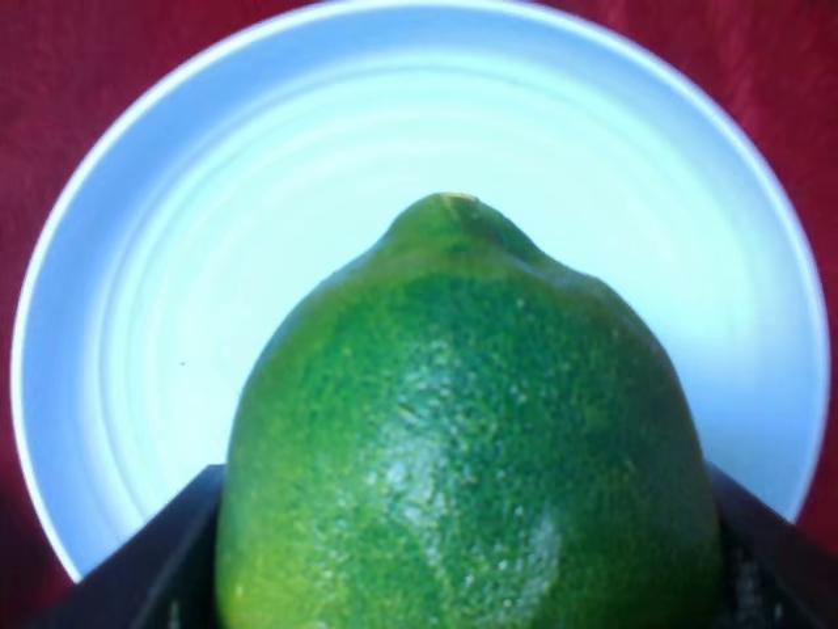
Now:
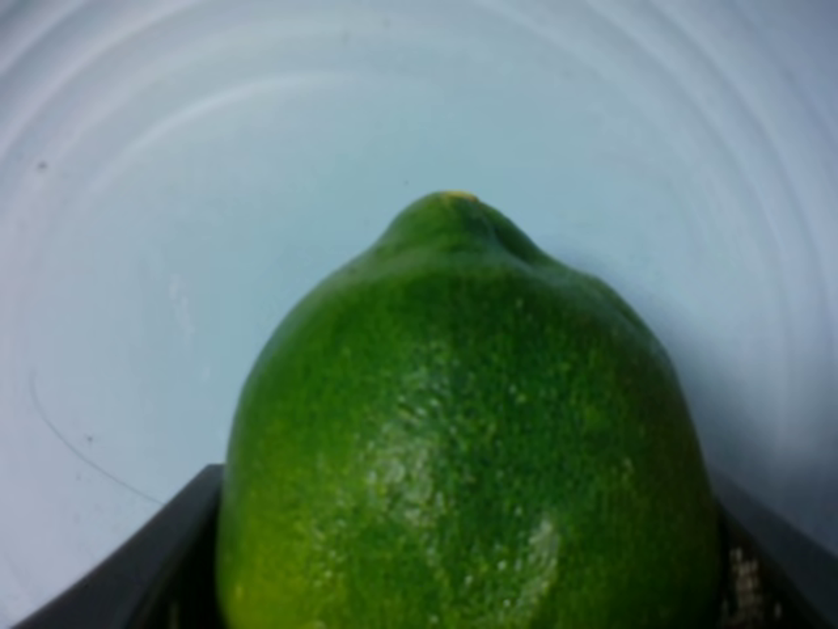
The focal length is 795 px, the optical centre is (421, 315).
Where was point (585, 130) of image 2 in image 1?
[605, 229]
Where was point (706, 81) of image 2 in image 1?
[685, 213]
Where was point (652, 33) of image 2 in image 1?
[657, 178]
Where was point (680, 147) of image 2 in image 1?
[662, 249]
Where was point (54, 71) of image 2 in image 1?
[269, 146]
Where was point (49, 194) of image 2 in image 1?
[247, 224]
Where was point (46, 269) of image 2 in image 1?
[235, 273]
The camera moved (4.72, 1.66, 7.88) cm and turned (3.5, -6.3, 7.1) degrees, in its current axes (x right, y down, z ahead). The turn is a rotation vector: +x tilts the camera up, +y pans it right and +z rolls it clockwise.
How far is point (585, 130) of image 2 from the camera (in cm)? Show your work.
Match in image 1: (605, 229)
Lens distortion: small
With the camera's turn undone = (605, 229) rotated by (-3.5, 6.3, -7.1) degrees = (689, 248)
Parallax in y = 248 - 130 = 118 px
Pixels from centre = 248 - 315 = -67 px
Depth = (focal length × move down - pixels from centre × move ahead) / parallax = (795 × 1.66 - (-67) × 7.88) / 118 = (1319.7 - (-527.96)) / 118 = 1847.66 / 118 = 15.7 cm
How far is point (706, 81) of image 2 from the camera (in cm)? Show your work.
Match in image 1: (685, 213)
Lens distortion: small
With the camera's turn undone = (685, 213) rotated by (-3.5, 6.3, -7.1) degrees = (771, 220)
Parallax in y = 220 - 81 = 139 px
Pixels from centre = 220 - 315 = -95 px
Depth = (focal length × move down - pixels from centre × move ahead) / parallax = (795 × 1.66 - (-95) × 7.88) / 139 = (1319.7 - (-748.6)) / 139 = 2068.3 / 139 = 14.9 cm
